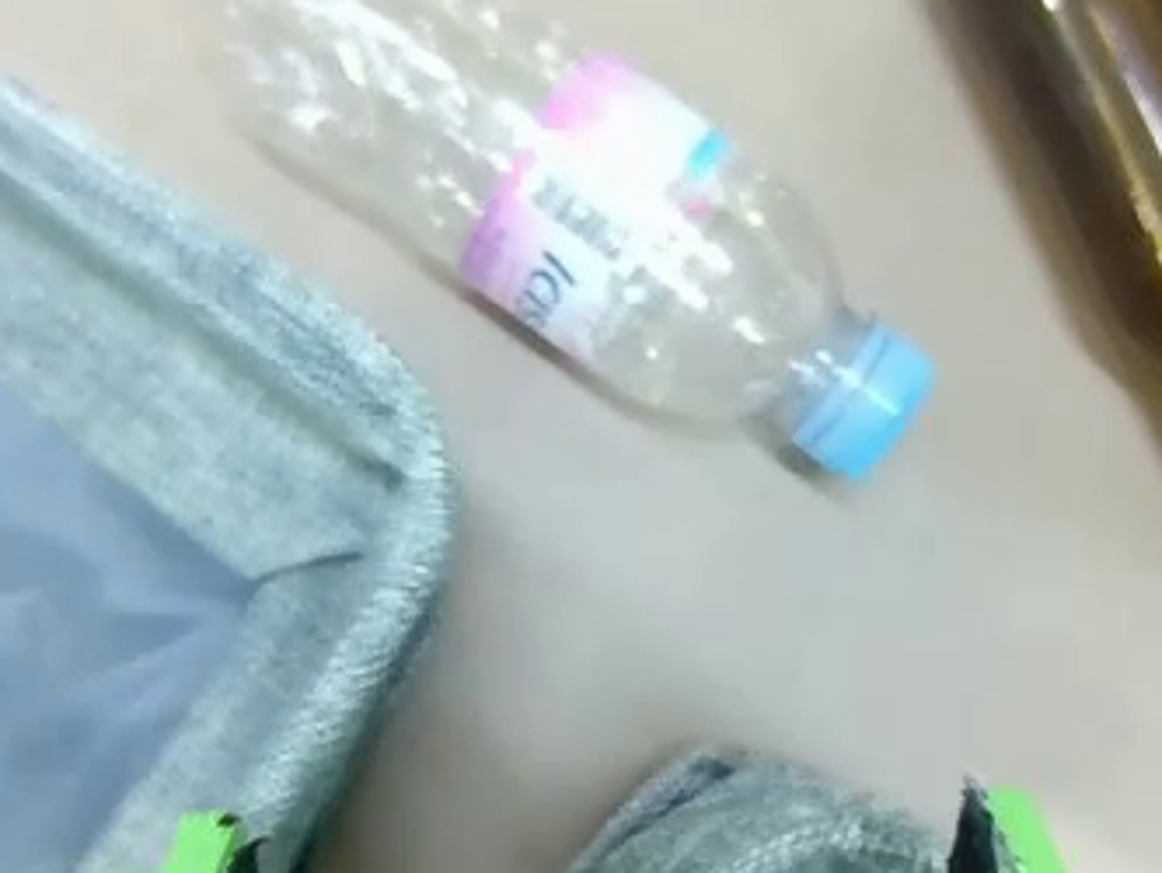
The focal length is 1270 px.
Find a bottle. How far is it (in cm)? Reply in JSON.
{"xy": [518, 155], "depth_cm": 23.6}
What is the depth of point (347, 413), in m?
0.187
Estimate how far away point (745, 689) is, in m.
0.277
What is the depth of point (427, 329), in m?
0.280
